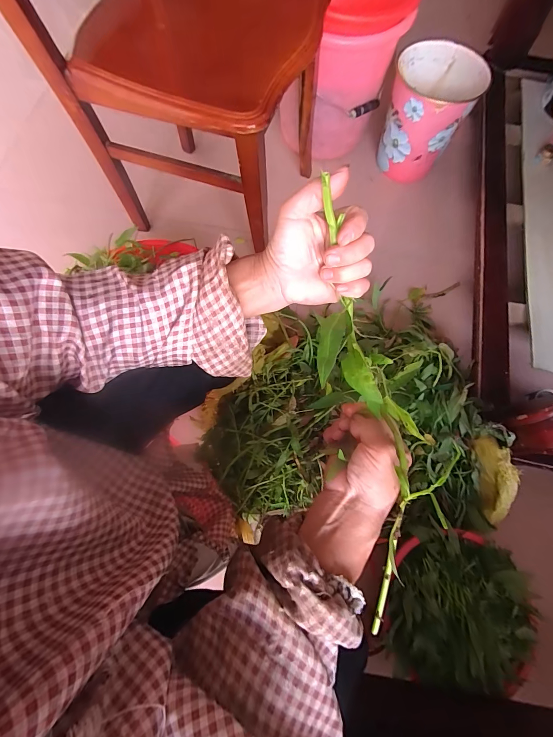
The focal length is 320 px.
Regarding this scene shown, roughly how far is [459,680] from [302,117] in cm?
119.5

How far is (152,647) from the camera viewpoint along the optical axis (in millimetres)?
220

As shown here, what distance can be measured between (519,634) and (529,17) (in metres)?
1.528

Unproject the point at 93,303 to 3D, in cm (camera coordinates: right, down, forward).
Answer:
(-15.6, -5.5, 26.8)

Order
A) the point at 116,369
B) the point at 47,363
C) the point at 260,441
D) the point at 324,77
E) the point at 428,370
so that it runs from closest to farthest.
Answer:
the point at 47,363
the point at 116,369
the point at 260,441
the point at 428,370
the point at 324,77

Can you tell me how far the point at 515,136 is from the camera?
2.967 ft

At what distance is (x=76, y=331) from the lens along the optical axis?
25.3 cm

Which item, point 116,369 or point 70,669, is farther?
point 116,369

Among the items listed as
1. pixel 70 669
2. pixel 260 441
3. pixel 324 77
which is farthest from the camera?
pixel 324 77

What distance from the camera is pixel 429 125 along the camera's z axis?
0.802 m

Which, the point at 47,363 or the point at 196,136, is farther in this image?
the point at 196,136

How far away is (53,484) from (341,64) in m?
1.011

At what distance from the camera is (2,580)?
192mm

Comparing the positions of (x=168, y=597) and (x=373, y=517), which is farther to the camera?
(x=168, y=597)

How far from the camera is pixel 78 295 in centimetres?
26.7

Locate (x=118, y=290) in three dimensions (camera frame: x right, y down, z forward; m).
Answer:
(-0.139, -0.069, 0.277)

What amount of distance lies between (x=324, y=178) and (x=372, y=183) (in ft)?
3.006

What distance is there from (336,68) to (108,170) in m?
0.593

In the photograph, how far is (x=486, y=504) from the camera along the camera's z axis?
0.593m

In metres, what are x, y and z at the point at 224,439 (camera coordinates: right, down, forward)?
(-0.106, 0.145, 0.646)

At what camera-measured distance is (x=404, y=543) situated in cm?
61.1

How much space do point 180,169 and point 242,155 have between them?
164 millimetres

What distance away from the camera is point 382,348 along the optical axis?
764mm
